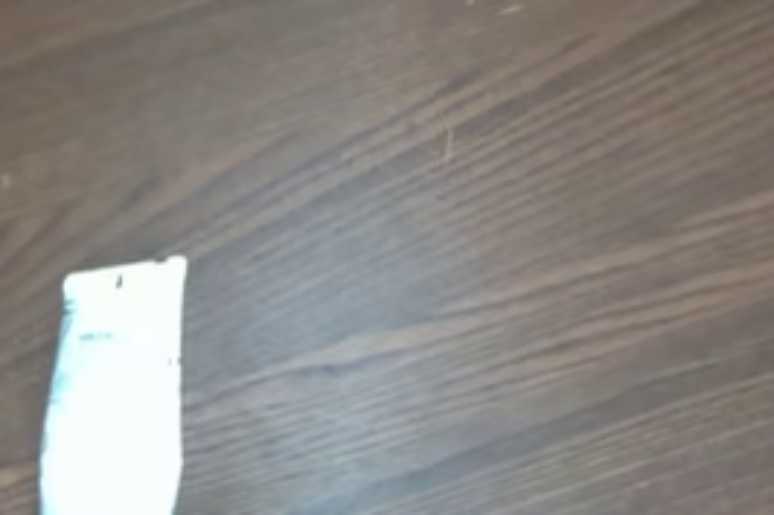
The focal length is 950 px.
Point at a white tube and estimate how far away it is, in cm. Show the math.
Pixel: (114, 402)
Edge pixels: (41, 490), (175, 492)
Size in pixels = √((175 - 41)² + (492 - 490)²) = 134 px
Real size ≈ 6.2 cm
Depth = focal length × real size / size in pixels = 950 × 6.2 / 134 = 44.0 cm
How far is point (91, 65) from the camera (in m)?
0.536
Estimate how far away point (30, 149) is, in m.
0.522
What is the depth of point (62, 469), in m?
0.439
